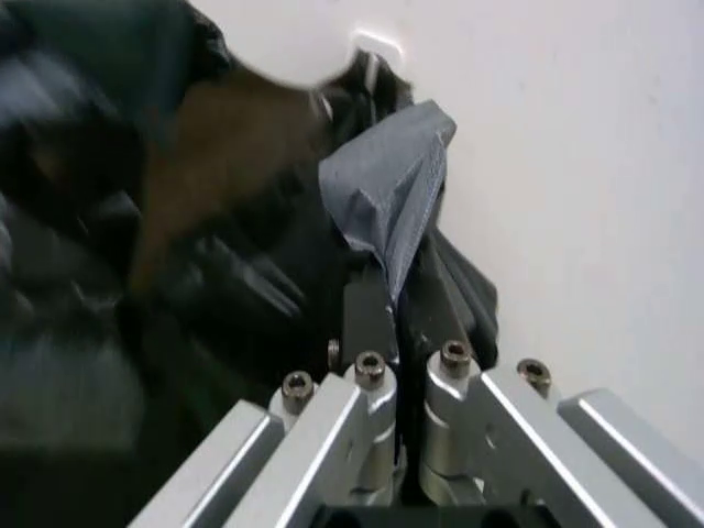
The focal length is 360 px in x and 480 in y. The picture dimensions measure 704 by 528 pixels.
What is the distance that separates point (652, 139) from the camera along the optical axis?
330 mm

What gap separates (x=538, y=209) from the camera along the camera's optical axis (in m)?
0.33

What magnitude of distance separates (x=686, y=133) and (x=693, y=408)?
0.20m

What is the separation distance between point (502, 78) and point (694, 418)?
12.29 inches

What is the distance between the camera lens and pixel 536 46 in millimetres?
325

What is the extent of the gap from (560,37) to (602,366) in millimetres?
237

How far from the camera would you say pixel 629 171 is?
33.2 cm

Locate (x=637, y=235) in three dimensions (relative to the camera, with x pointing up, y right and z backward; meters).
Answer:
(0.022, 0.275, -0.335)

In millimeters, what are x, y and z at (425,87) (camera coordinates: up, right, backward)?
(124, 71, -328)

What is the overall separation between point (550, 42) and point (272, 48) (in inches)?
10.09

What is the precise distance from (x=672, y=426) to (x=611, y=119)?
0.23 metres

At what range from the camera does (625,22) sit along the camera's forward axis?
1.063 feet

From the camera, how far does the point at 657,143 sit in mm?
330

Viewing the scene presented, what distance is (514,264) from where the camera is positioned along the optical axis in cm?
33.7

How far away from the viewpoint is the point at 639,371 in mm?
343

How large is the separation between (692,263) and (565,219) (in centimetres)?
12.7

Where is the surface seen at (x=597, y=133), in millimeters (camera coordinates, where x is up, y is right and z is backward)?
(93, 233, -330)

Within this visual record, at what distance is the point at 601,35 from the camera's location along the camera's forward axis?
12.78 inches
